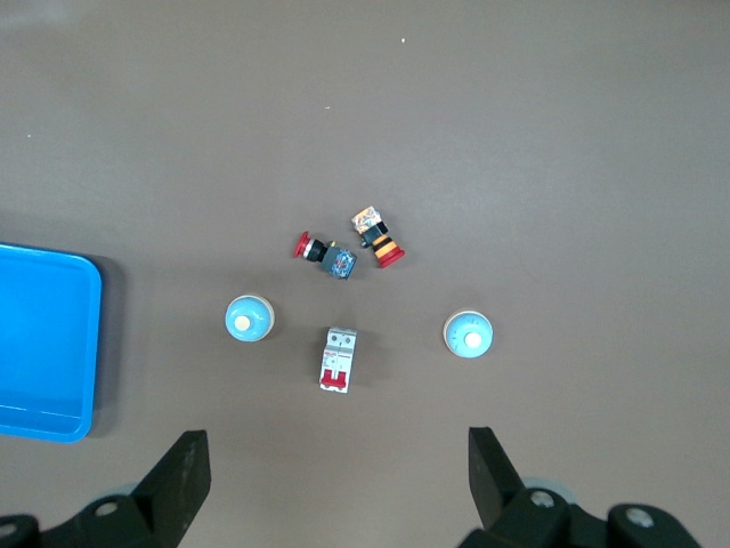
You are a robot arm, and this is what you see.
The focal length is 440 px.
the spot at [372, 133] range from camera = 575mm
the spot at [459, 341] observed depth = 565mm
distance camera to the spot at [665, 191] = 570mm
